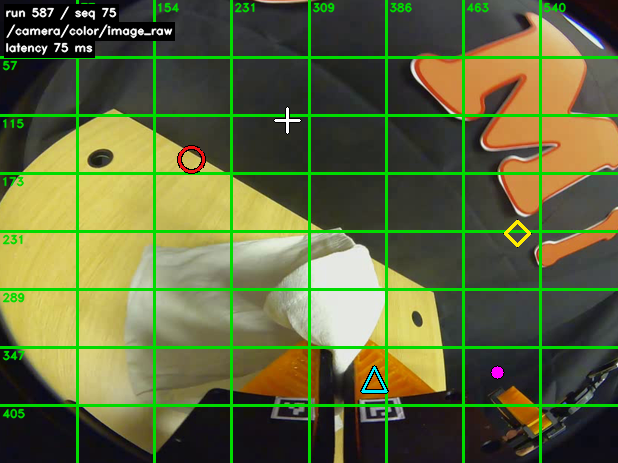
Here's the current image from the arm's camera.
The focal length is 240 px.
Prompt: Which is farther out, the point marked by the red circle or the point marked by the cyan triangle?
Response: It would be the point marked by the red circle.

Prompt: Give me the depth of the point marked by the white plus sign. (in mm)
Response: Estimated at 353 mm.

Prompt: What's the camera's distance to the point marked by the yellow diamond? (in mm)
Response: About 363 mm.

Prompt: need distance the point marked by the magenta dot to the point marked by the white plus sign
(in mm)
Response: ~1380 mm

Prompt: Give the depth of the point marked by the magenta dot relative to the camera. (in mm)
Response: I'd say 657 mm.

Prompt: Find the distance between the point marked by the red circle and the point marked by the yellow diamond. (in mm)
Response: roughly 761 mm

